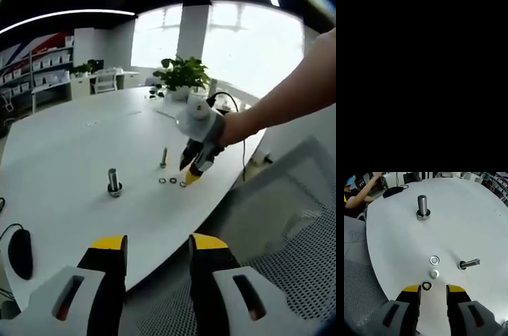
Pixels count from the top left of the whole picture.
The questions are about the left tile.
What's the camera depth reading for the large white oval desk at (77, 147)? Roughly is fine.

about 44 cm

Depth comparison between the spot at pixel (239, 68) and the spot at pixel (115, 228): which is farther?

the spot at pixel (239, 68)

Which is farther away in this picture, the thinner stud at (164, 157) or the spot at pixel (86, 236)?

the thinner stud at (164, 157)

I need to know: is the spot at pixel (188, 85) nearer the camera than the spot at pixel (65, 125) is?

no

